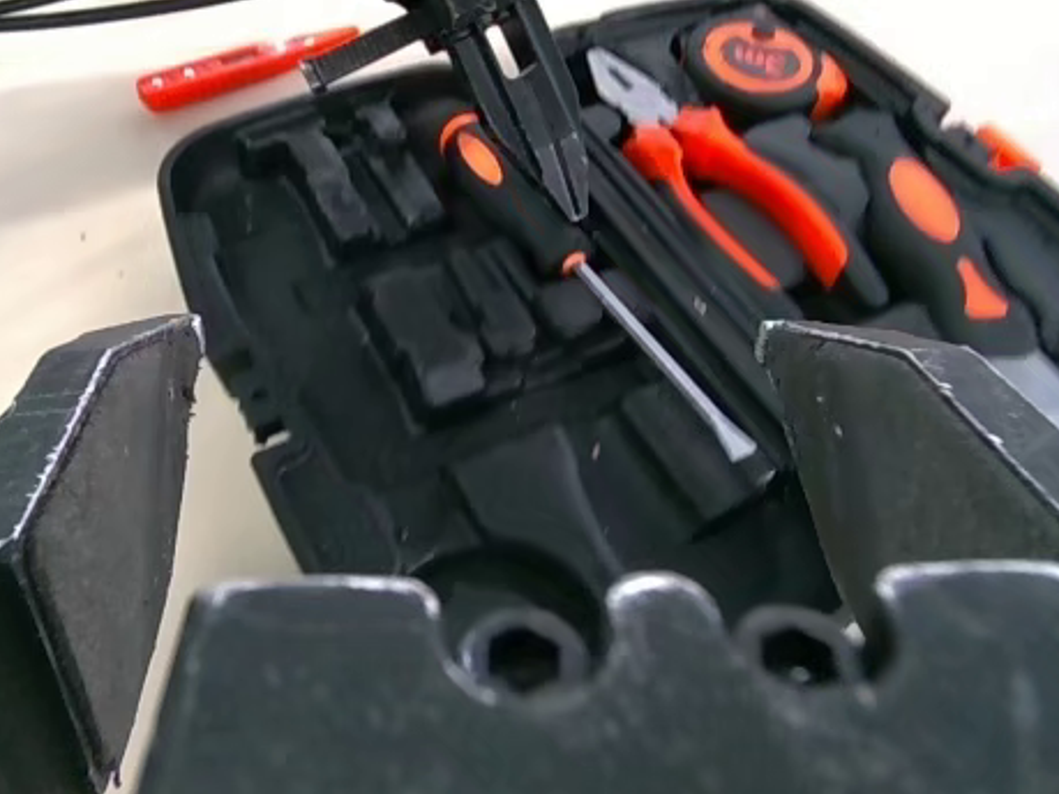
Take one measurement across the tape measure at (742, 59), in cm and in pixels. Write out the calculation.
True size ≈ 6.3 cm
Opposite edges: (698, 28), (822, 117)
Size in pixels = √((822 - 698)² + (117 - 28)²) = 153 px
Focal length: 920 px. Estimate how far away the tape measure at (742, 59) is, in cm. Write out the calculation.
Depth = focal length × true size / size in pixels = 920 × 6.3 / 153 = 37.9 cm
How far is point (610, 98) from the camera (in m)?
0.35
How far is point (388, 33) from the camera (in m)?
0.31
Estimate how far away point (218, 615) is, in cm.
5.0
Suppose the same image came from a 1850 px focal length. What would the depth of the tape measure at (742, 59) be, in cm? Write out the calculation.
Depth = focal length × true size / size in pixels = 1850 × 6.3 / 153 = 76.2 cm
